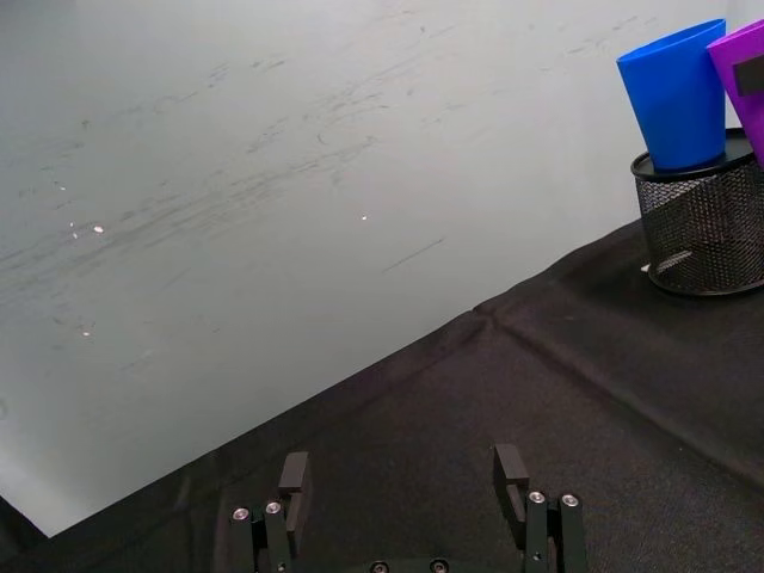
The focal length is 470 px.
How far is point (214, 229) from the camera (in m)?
0.625
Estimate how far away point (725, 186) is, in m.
0.298
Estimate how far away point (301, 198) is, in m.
0.653
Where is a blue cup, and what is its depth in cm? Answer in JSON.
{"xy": [677, 90], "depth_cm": 29.2}
